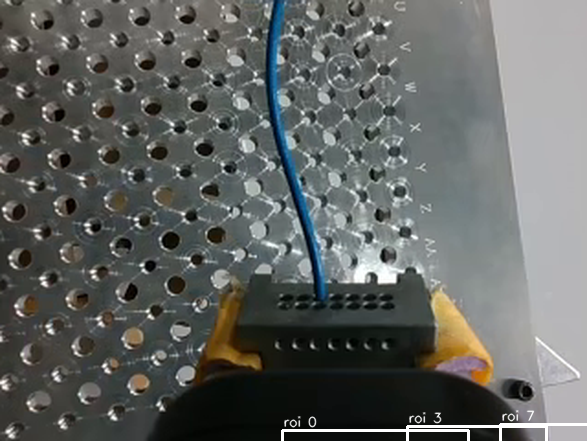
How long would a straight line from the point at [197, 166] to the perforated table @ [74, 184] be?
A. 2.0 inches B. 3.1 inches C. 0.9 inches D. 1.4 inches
A
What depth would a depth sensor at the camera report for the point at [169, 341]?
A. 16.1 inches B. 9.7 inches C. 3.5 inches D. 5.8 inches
B
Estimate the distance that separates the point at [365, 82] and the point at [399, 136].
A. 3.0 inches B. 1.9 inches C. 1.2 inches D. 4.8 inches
C
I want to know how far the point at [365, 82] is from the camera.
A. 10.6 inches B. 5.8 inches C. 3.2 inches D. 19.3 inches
A
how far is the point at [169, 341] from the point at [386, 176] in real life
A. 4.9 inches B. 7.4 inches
A
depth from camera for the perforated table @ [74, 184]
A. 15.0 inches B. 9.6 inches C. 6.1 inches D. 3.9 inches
B
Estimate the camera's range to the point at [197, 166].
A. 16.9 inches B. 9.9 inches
B
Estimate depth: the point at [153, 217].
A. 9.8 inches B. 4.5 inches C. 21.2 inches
A
